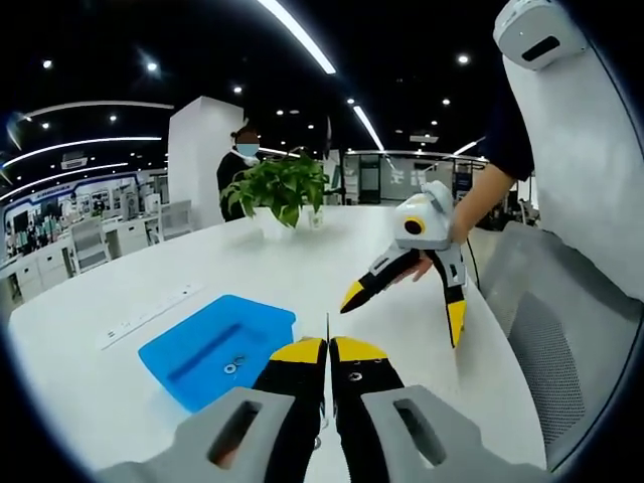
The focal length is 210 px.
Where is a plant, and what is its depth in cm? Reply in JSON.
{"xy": [287, 183], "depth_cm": 63.0}
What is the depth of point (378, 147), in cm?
559.9
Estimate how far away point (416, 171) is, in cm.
526.8
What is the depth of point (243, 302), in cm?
27.0
